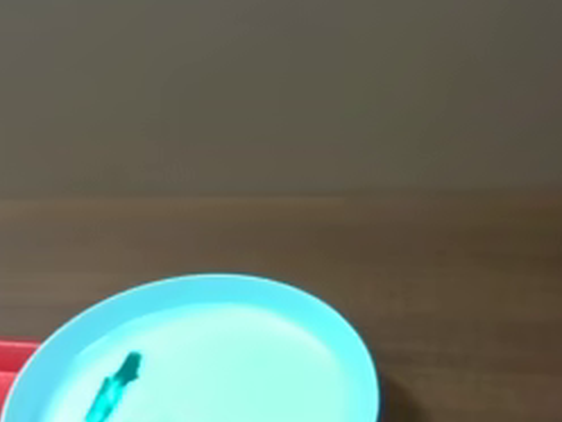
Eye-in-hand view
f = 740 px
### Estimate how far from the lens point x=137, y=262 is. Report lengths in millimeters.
546

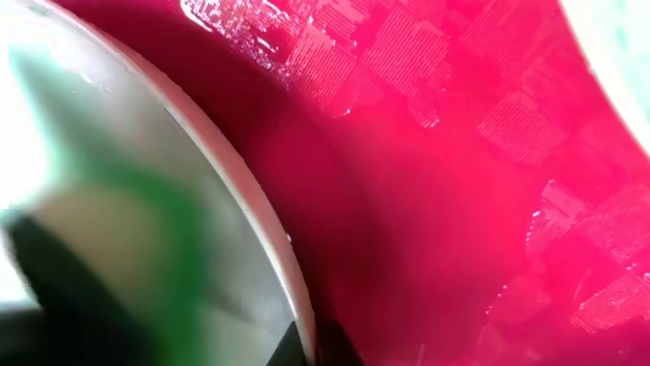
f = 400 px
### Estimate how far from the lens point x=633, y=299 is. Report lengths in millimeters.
74

